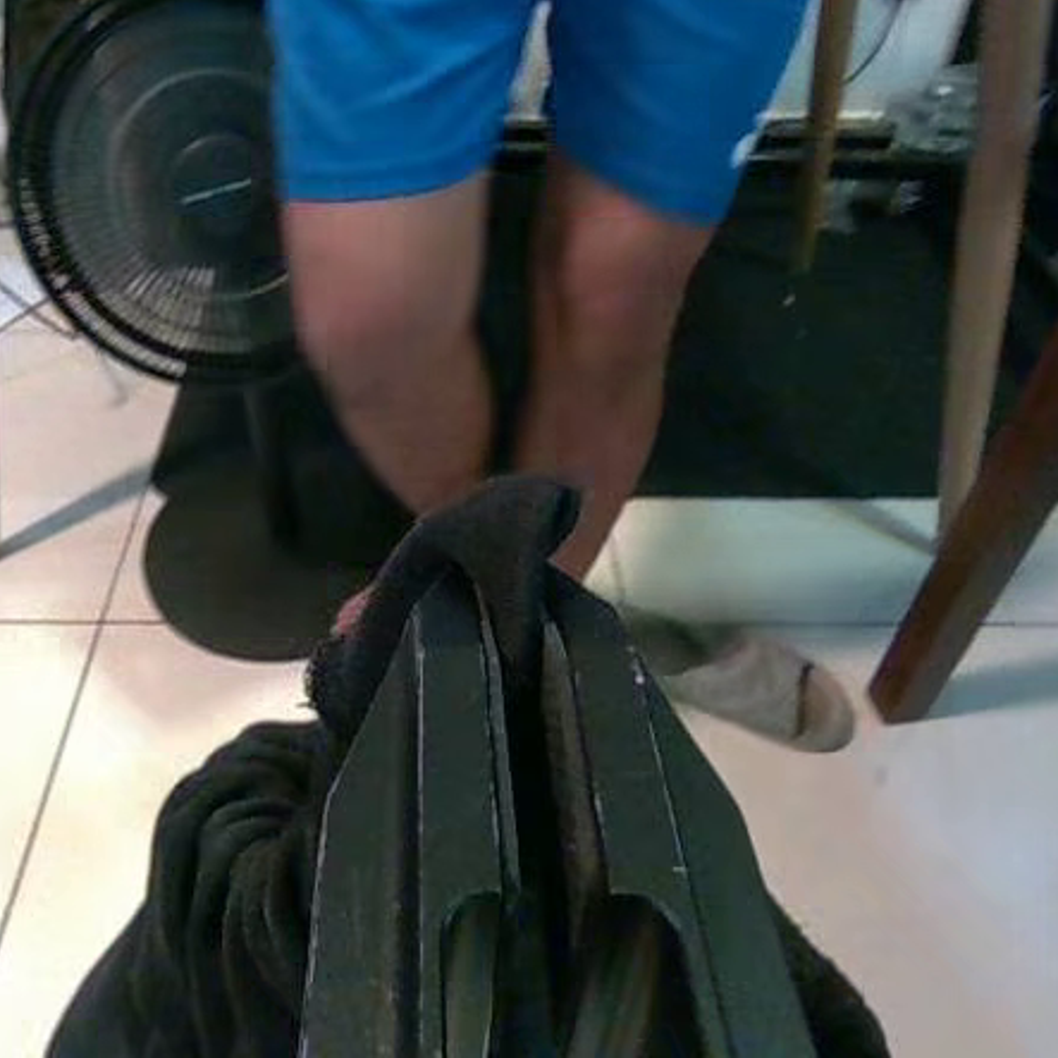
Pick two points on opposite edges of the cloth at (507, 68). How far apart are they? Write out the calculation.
True span ≈ 28.0 cm
Edges: (278, 68), (782, 68)
Apparent span = 782 − 278 = 504 px
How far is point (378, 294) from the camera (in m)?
0.570
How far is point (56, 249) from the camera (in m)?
0.760
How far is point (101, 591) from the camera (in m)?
1.022
